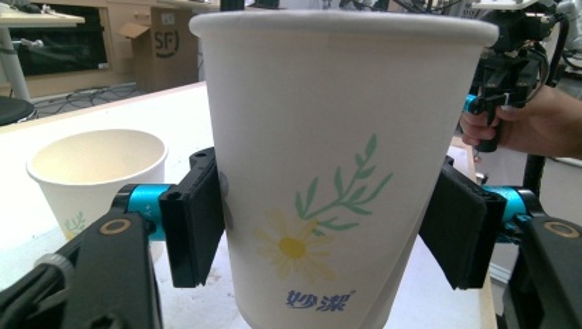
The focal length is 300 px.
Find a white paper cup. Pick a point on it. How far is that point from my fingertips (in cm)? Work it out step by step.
Where the fingertips would meet: at (316, 183), depth ~ 11.4 cm
White paper cup: at (98, 161), depth ~ 20.3 cm
Forward = object depth - fingertip depth = 20.3 - 11.4 = 8.9 cm
Right of the fingertips ~ -14.2 cm
Down from the fingertips ~ -1.0 cm
Distance = sqrt(forward**2 + right**2 + down**2) = sqrt(8.9**2 + (-14.2)**2 + (-1.0)**2) = 16.8 cm
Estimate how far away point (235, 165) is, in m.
0.071
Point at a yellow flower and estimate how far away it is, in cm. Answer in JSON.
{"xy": [290, 246], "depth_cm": 7.2}
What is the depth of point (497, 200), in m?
0.069
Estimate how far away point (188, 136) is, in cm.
39.3
